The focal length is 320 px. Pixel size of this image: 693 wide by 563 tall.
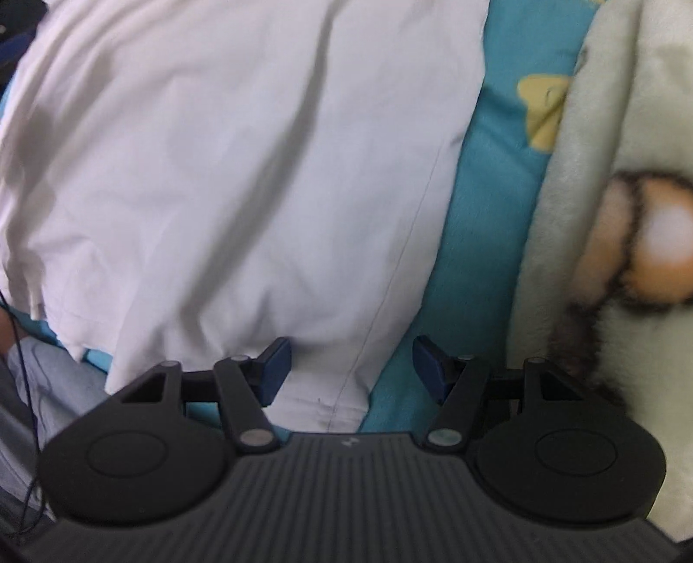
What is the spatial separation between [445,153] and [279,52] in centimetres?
11.2

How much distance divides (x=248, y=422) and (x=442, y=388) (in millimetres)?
61

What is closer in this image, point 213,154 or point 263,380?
point 263,380

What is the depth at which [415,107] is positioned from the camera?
15.9cm

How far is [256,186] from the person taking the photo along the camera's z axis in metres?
0.154

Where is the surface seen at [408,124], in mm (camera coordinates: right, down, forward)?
(31, -77, 160)

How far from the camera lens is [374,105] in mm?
158

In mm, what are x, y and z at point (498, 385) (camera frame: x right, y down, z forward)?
(43, 34, 83)

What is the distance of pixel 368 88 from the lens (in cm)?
15.7

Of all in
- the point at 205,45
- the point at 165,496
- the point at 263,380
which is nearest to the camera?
the point at 165,496

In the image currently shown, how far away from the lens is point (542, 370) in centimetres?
7.8

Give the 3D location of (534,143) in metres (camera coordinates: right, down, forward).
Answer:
(0.110, -0.075, 0.161)

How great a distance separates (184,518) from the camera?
1.26 inches

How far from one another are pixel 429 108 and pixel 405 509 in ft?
0.584

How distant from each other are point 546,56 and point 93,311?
36.3 centimetres

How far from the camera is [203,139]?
0.156 meters

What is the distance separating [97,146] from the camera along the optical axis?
5.87 inches

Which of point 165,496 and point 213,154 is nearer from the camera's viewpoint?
point 165,496

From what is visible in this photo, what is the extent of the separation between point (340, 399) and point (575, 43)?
30.6 centimetres

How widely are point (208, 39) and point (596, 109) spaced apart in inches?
8.72

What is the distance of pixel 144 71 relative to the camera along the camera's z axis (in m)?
0.147

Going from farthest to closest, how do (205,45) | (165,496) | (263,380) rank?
(205,45)
(263,380)
(165,496)

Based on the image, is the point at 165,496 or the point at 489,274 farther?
the point at 489,274
